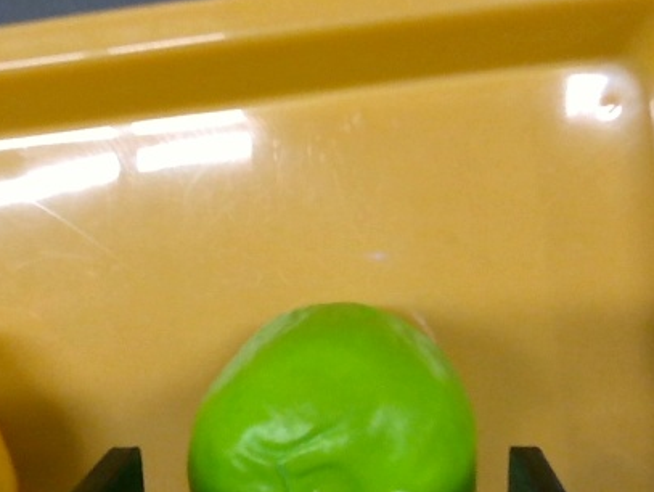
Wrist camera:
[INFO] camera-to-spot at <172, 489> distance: 20.5 centimeters
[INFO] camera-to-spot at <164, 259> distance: 20.5 centimeters
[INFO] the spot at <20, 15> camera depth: 21.2 centimeters
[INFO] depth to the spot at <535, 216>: 19.6 centimeters
